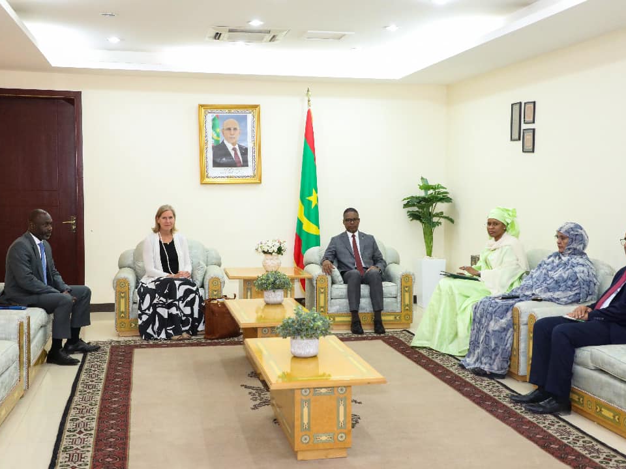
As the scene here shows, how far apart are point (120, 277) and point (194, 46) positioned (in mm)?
2758

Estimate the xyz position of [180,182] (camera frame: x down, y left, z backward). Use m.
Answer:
(-0.64, 1.65, -8.65)

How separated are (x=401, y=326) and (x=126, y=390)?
3333 millimetres

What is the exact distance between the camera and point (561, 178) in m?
6.76

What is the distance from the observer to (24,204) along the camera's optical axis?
8.28m

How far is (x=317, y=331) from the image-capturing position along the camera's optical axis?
4.30 meters

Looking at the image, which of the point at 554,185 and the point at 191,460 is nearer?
the point at 191,460

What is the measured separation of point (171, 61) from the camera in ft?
27.1

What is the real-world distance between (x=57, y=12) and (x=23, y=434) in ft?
12.5

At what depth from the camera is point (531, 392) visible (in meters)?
5.00

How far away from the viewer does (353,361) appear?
432cm

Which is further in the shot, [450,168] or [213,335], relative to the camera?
[450,168]

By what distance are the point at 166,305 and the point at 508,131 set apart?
416cm

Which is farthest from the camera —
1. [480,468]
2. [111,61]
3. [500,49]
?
[111,61]

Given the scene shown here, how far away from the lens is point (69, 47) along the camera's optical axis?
781cm

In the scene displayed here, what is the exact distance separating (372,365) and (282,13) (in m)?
3.24

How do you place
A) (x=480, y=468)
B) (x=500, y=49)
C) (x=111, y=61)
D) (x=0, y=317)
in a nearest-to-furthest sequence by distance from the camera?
1. (x=480, y=468)
2. (x=0, y=317)
3. (x=500, y=49)
4. (x=111, y=61)

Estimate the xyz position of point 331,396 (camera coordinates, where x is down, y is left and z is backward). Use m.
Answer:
(0.92, -0.11, -3.94)

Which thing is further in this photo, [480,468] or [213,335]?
[213,335]

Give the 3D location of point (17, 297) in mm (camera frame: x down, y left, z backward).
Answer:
(533, 2500, -5916)

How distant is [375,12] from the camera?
20.7ft

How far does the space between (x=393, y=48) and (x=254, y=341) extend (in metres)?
4.49

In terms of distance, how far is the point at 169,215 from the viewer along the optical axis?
7181 millimetres
